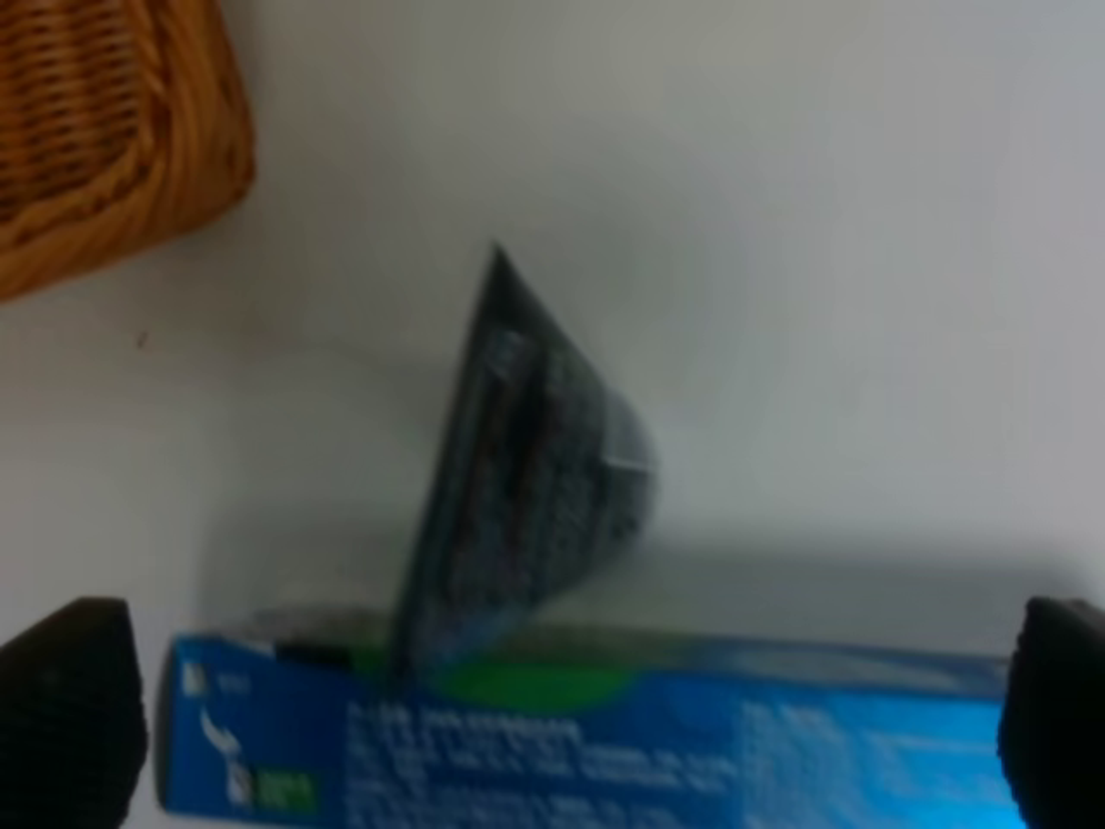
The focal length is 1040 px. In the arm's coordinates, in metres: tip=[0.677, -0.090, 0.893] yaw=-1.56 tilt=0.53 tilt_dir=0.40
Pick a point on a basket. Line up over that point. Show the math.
Basket: at (170, 94)
Where the gripper would land: (704, 590)
Error right in the picture ≈ -0.125 m
Error up in the picture ≈ 0.127 m
Picture right, in the arm's axes = (cos(yaw), sin(yaw)) = (cos(-1.56), sin(-1.56)) = (0.011, -1.000)
Picture up, in the arm's axes = (-sin(yaw), cos(yaw)) = (1.000, 0.011)
Move = error right × picture right + error up × picture up = -0.125 × (0.011, -1.000) + 0.127 × (1.000, 0.011) = (0.126, 0.126) m
New position = tip + move = (0.677, -0.090) + (0.126, 0.126) = (0.803, 0.036) m
Length of the move = √(0.126² + 0.126²) = 0.178 m
Lined up before moving (within 0.02 m)? 0.178 ≥ 0.02, so no
